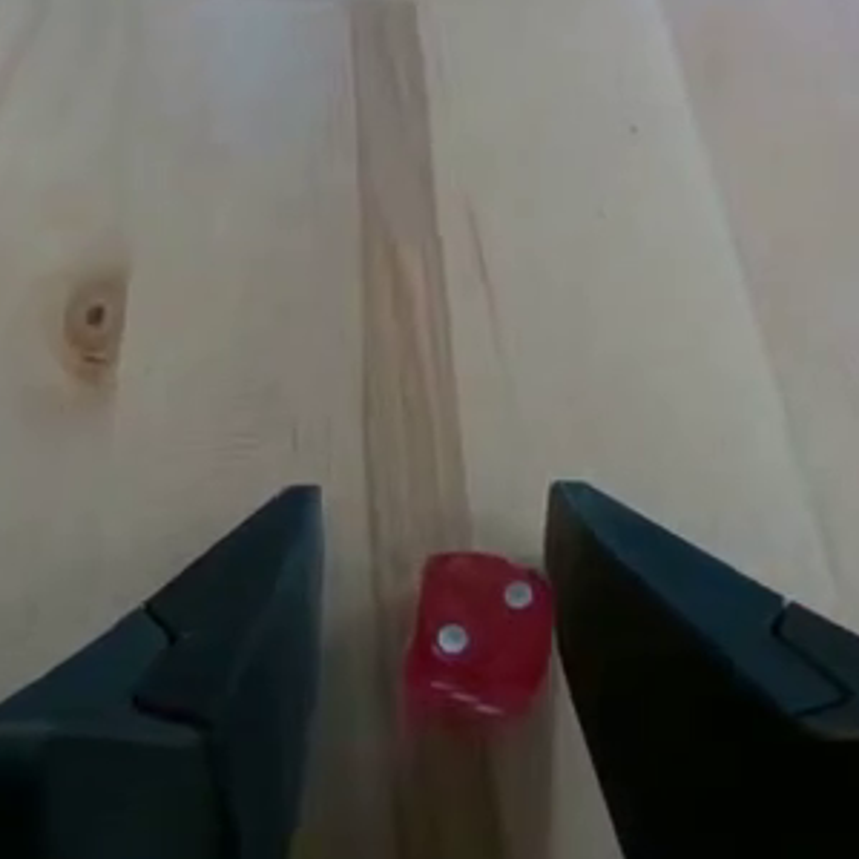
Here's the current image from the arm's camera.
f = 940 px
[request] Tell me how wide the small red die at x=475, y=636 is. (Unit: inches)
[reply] Close to 0.5 inches.
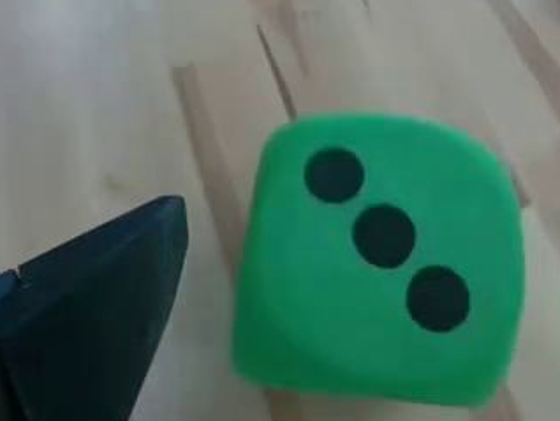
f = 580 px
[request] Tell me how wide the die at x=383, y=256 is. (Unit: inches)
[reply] Close to 3.0 inches.
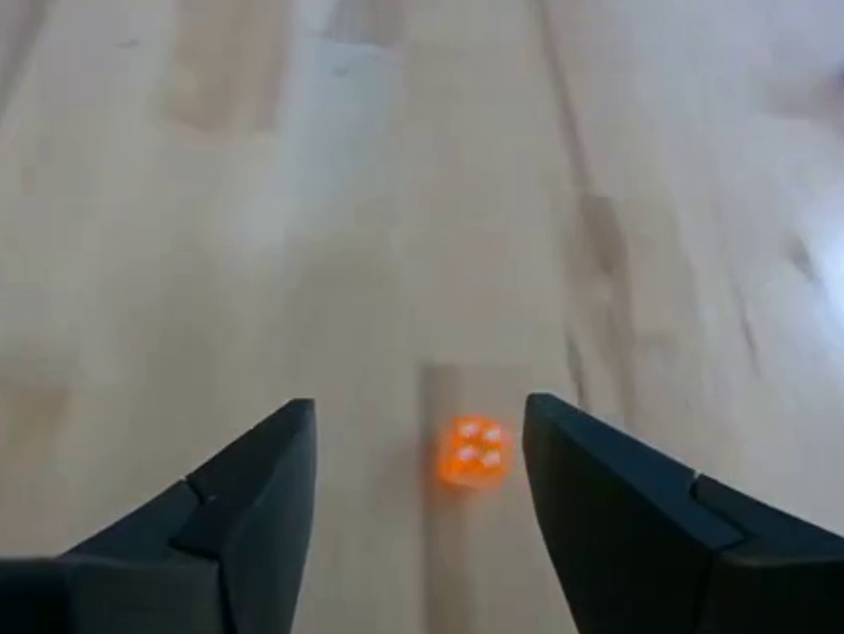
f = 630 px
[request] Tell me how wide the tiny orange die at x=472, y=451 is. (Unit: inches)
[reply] Close to 0.7 inches.
